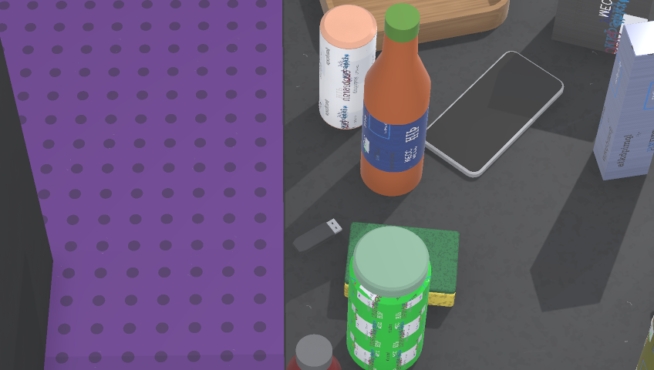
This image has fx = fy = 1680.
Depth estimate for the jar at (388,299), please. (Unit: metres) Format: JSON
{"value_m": 1.39}
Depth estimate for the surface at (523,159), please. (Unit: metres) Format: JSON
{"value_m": 1.63}
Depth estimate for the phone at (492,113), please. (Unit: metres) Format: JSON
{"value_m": 1.66}
